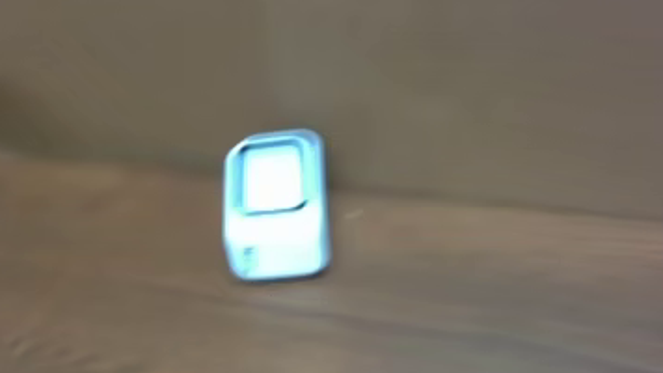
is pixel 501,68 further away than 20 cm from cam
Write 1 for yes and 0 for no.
1
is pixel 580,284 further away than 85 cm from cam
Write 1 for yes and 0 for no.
0
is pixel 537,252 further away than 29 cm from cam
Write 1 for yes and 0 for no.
1
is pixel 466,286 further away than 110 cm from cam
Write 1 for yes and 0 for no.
0
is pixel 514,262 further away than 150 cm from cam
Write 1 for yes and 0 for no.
0
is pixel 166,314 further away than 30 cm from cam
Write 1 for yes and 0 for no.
1
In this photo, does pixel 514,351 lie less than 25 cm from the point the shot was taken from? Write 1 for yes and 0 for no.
0
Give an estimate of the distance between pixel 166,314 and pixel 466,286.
They're about 29.1 cm apart.
